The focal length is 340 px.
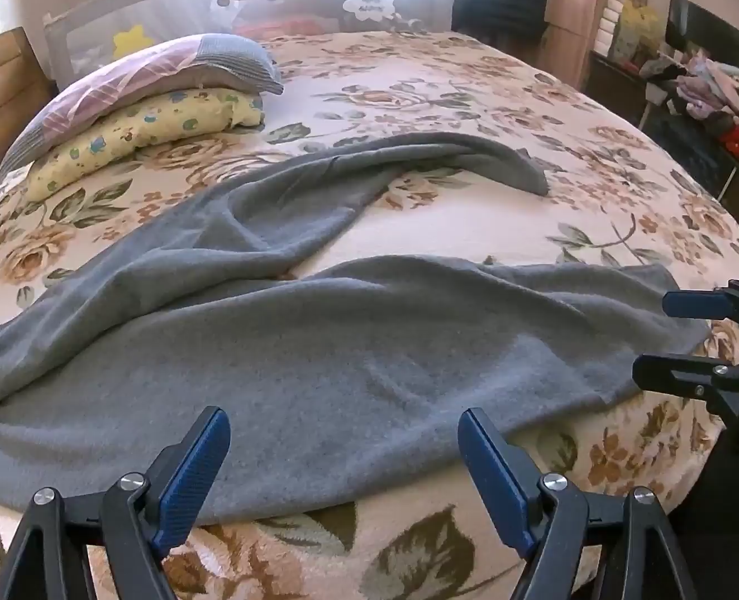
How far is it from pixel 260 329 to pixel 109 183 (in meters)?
0.443

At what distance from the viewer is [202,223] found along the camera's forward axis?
0.344 meters

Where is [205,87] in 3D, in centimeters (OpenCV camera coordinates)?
(-27.0, -37.2, 45.9)

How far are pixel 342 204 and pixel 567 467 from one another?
326mm

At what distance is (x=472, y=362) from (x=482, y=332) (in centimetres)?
2.7

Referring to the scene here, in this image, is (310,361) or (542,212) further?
(542,212)

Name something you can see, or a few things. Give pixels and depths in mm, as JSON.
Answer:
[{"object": "gray pants", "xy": [258, 343], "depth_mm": 243}, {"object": "flowery bed", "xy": [459, 109], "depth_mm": 580}]

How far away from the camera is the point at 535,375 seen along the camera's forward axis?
0.737ft

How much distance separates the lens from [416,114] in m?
0.548

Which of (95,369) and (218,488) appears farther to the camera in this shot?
(95,369)

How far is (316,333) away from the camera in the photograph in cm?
25.0

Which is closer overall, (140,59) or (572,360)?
(572,360)

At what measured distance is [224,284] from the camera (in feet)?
0.915

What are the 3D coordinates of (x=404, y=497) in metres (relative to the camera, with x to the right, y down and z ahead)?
(0.023, 0.117, 0.181)

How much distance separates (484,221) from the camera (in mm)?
359

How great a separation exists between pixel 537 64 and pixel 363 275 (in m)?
2.531

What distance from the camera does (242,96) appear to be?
480 millimetres

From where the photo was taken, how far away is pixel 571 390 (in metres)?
0.216
